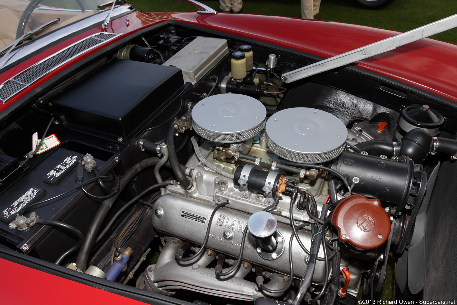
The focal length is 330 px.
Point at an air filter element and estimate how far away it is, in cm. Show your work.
Location: (306, 135)
Endpoints: (265, 130), (345, 139)
Apparent size = √((345 - 265)² + (139 - 130)²) = 81 px
True size ≈ 21.6 cm
Distance from the camera = focal length × true size / apparent size = 330 × 21.6 / 81 = 88.0 cm
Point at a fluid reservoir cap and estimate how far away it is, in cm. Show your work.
Location: (361, 222)
Endpoints: (336, 205), (387, 239)
Apparent size = √((387 - 336)² + (239 - 205)²) = 61 px
True size ≈ 13.9 cm
Distance from the camera = focal length × true size / apparent size = 330 × 13.9 / 61 = 75.2 cm
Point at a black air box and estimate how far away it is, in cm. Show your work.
Location: (118, 98)
Endpoints: (53, 111), (181, 76)
Apparent size = √((181 - 53)² + (111 - 76)²) = 133 px
True size ≈ 40.0 cm
Distance from the camera = focal length × true size / apparent size = 330 × 40.0 / 133 = 99.2 cm
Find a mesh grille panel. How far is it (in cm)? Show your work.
Location: (55, 60)
Endpoints: (18, 80), (98, 40)
Apparent size = √((98 - 18)² + (80 - 40)²) = 89 px
True size ≈ 30.0 cm
Distance from the camera = focal length × true size / apparent size = 330 × 30.0 / 89 = 111.2 cm
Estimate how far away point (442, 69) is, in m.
1.105
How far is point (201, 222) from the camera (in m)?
0.946
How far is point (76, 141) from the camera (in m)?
0.995
